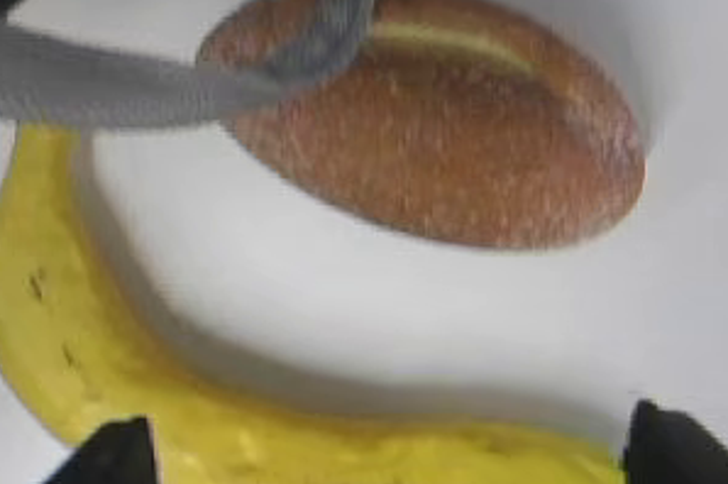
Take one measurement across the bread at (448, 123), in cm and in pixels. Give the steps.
True span ≈ 7.0 cm
Opposite edges: (404, 232), (497, 8)
Apparent span = √((497 - 404)² + (232 - 8)²) = 243 px
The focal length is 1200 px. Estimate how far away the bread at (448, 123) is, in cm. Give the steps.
Distance = focal length × true span / apparent span = 1200 × 7.0 / 243 = 34.6 cm
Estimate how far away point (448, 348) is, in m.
0.36
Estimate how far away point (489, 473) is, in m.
0.34
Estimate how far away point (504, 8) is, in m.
0.35
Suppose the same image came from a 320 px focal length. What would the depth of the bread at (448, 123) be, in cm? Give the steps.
Distance = focal length × true span / apparent span = 320 × 7.0 / 243 = 9.2 cm
